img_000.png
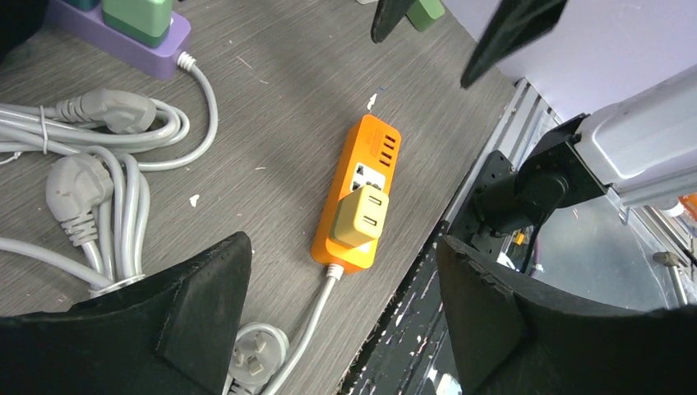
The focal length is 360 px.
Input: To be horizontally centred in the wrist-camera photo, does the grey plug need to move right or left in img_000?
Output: right
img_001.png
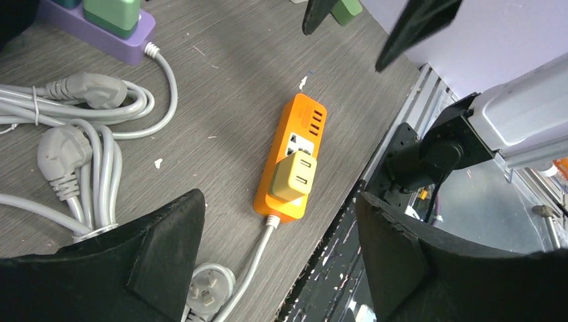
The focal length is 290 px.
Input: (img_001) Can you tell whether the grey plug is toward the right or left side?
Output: left
